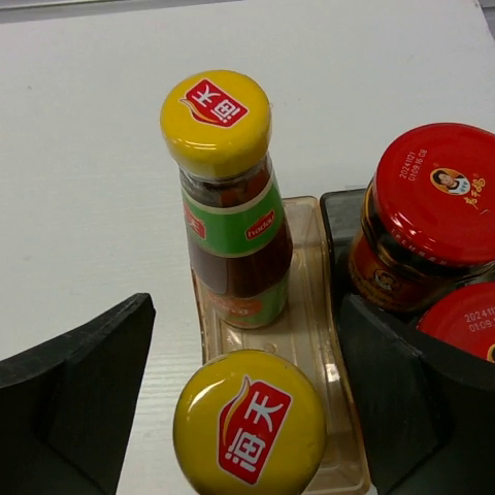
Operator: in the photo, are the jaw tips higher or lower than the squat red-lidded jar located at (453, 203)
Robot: The jaw tips are lower in the photo.
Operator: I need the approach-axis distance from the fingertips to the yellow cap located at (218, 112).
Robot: Depth-wise, along the approach, the yellow cap located at (218, 112) lies in front of the fingers by 0.021 m.
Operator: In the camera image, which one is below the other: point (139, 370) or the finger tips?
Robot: Point (139, 370) appears below the finger tips in the camera image.
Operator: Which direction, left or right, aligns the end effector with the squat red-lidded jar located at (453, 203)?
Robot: Compared with the jaws, the squat red-lidded jar located at (453, 203) is off to the right.
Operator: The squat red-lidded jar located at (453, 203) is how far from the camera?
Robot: From the lens, the squat red-lidded jar located at (453, 203) is about 0.158 m away.
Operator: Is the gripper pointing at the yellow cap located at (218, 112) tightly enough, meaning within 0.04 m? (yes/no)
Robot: no
